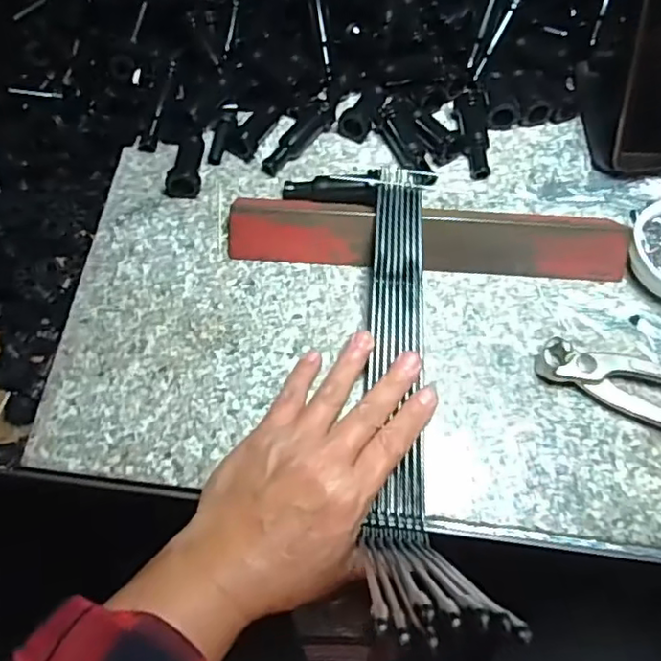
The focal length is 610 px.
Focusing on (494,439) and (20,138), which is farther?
(20,138)

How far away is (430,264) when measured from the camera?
0.474 meters

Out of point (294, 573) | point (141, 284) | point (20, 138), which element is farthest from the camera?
point (20, 138)

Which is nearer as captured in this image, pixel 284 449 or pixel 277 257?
pixel 284 449

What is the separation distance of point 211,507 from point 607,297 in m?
0.284

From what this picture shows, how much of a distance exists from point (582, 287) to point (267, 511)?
10.00 inches

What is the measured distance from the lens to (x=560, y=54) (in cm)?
45.5

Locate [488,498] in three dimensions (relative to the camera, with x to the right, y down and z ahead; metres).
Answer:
(0.088, 0.094, 0.357)

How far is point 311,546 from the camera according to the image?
0.313m

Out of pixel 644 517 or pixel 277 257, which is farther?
pixel 277 257

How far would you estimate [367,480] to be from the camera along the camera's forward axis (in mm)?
325

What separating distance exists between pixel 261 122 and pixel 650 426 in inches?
13.03

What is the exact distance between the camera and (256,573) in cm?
30.8

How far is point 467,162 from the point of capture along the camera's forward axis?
0.451 meters

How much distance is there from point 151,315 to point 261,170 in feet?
0.445

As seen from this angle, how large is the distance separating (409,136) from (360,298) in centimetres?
13.3

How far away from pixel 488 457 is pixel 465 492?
0.083 feet

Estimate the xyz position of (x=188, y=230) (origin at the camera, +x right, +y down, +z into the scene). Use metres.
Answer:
(-0.099, -0.070, 0.418)

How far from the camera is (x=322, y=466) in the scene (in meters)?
0.318

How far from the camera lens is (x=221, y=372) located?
0.377 metres

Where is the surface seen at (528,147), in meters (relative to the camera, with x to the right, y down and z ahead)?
(0.150, -0.140, 0.465)

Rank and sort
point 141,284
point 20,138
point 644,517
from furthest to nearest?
point 20,138, point 141,284, point 644,517

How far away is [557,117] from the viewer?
468 mm
